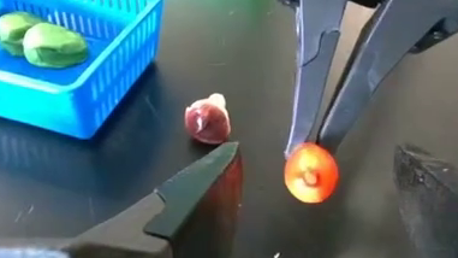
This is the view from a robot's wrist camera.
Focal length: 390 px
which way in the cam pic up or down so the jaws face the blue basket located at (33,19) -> up
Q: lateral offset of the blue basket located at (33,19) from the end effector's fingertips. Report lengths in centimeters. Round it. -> 19 left
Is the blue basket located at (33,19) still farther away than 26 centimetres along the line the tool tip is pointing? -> nope
